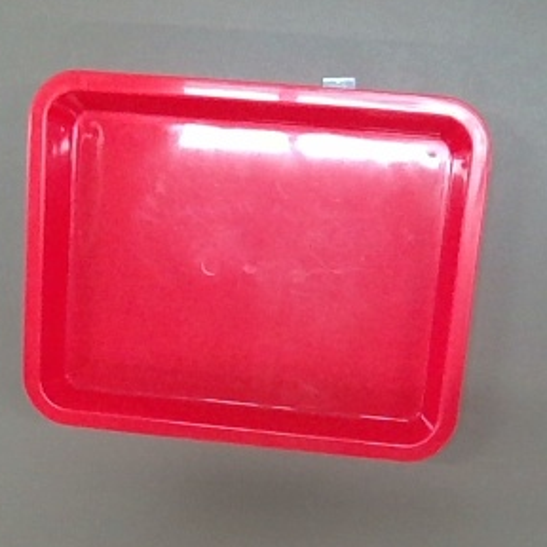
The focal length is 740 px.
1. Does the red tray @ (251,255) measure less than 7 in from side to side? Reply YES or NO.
NO
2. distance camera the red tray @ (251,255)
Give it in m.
0.565 m
